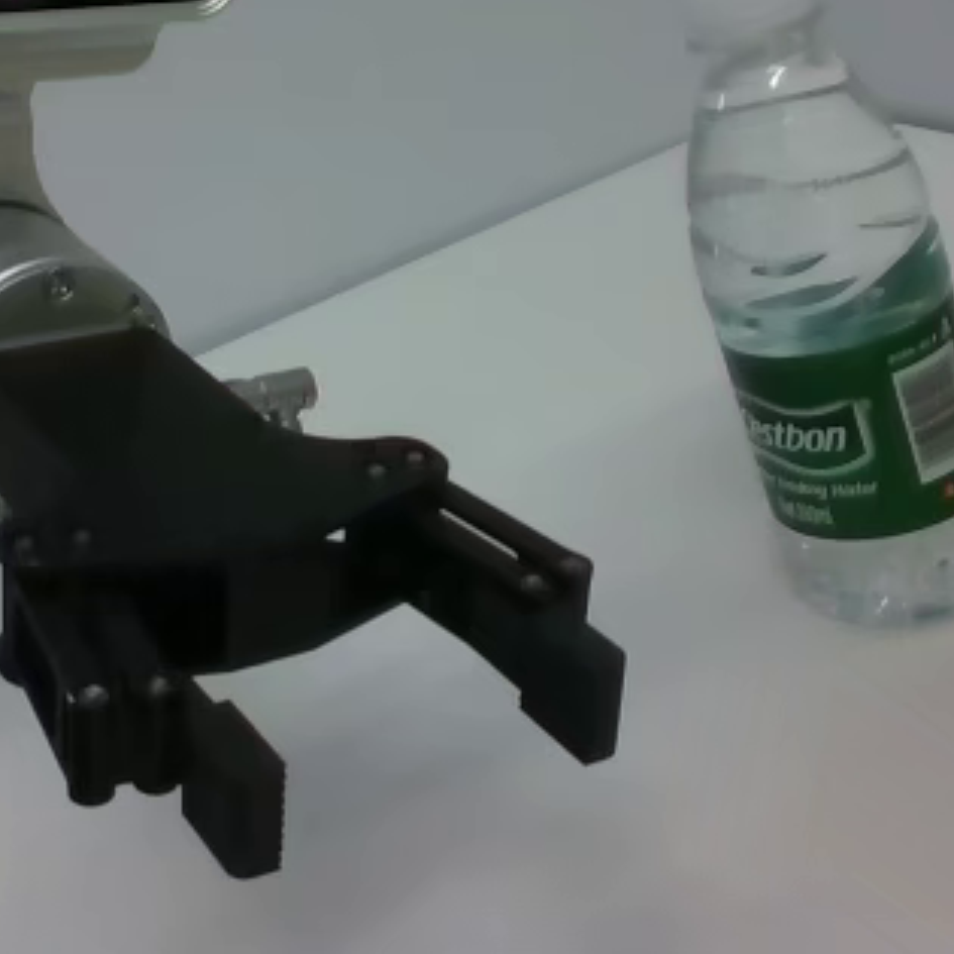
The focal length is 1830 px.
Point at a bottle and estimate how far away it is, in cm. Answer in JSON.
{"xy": [816, 240], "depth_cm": 44.4}
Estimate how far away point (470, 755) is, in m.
0.494
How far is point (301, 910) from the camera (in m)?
0.457
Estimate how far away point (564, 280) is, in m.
0.812
